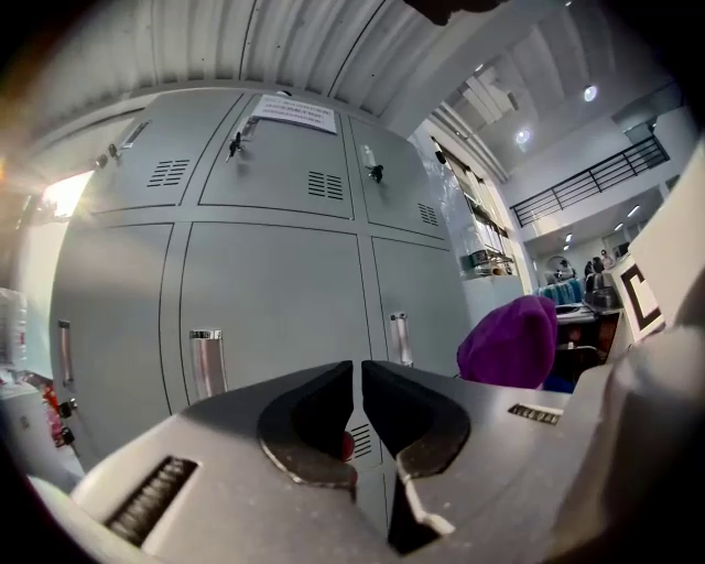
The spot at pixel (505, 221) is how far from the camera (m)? roughly 3.643 meters
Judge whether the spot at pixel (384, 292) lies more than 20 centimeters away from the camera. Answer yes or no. yes
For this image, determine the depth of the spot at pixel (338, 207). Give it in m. roughly 0.287 meters
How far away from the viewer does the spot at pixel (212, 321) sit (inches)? roughly 6.5 inches
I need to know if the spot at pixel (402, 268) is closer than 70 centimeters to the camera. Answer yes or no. yes
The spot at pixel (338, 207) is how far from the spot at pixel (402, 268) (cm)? roughly 16.8 centimeters
